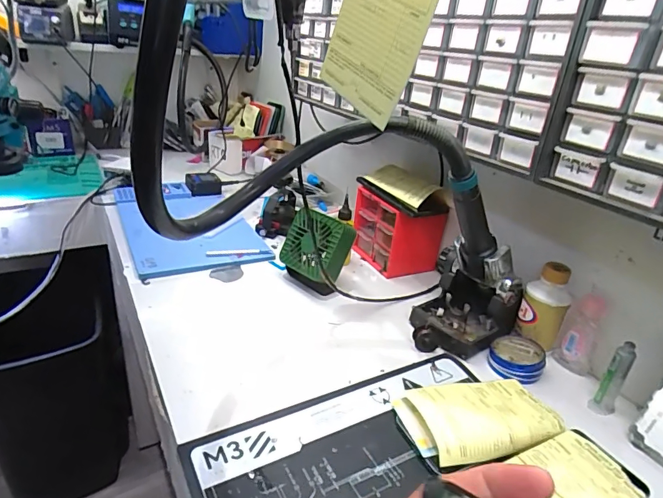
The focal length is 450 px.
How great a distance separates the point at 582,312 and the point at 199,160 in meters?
0.92

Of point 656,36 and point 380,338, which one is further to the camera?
point 380,338

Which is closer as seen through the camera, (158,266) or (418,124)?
(418,124)

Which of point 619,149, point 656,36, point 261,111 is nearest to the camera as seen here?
point 656,36

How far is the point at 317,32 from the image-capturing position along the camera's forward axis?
2.303 feet

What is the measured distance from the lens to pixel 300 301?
2.149 ft

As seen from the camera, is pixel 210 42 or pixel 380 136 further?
pixel 210 42

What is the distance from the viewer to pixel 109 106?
113.1 centimetres

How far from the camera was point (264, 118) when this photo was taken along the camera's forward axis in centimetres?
107.3

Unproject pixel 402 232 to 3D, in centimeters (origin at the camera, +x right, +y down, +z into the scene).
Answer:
(10.8, -2.5, 68.5)

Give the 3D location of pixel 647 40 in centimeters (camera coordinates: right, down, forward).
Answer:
(24.3, -16.0, 35.2)

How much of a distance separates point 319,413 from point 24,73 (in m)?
1.01

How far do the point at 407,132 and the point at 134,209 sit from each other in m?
0.62

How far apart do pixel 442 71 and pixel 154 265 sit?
0.48m

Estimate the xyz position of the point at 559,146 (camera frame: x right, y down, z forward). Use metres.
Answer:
(0.214, -0.096, 0.425)

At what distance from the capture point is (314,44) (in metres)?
0.71

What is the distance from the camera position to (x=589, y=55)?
384mm

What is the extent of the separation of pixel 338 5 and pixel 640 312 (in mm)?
551

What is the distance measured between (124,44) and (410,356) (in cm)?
87.1

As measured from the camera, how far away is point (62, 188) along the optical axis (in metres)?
0.91

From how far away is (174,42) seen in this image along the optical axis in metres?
0.23

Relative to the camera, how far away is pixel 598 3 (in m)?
0.38

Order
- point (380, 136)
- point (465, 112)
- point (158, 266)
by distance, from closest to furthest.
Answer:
point (465, 112)
point (158, 266)
point (380, 136)
